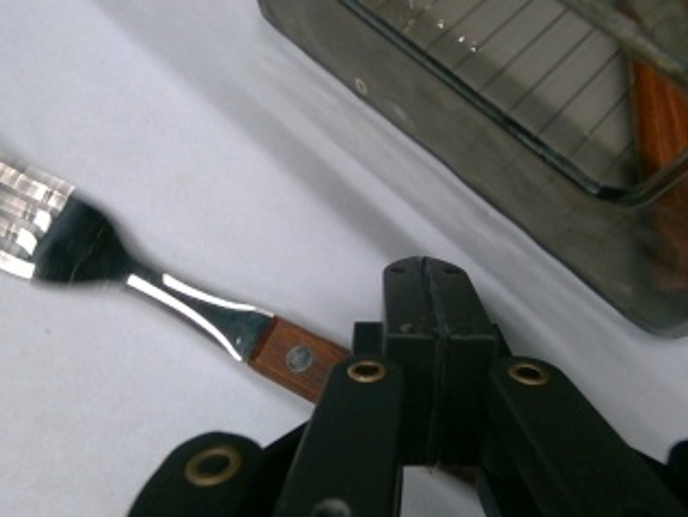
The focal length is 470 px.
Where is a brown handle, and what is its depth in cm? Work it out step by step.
Location: (294, 357)
Opposite edges: (282, 386), (312, 333)
Apparent size = √((312 − 282)² + (386 − 333)²) = 61 px
Actual size ≈ 1.3 cm
Distance = focal length × actual size / apparent size = 470 × 1.3 / 61 = 10.0 cm
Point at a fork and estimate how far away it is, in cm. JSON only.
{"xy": [7, 211], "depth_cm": 12.2}
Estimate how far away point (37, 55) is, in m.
0.14
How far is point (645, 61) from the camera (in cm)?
6.5
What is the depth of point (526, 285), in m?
0.12
